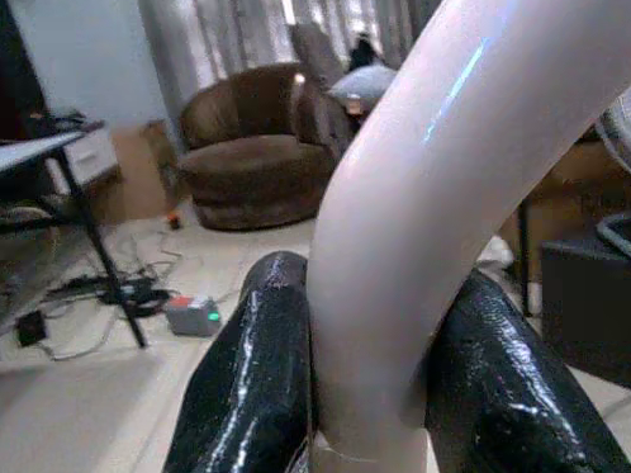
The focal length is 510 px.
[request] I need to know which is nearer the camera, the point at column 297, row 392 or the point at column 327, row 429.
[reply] point at column 297, row 392
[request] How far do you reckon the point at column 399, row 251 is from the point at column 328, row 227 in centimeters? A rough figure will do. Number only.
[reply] 1
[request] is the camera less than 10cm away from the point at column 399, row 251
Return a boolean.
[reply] True
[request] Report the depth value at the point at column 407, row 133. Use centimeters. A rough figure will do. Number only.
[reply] 6
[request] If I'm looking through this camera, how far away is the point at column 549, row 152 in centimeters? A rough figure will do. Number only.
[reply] 6
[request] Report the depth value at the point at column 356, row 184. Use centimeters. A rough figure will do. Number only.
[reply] 7
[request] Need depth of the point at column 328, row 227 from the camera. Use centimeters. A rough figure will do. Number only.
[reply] 7
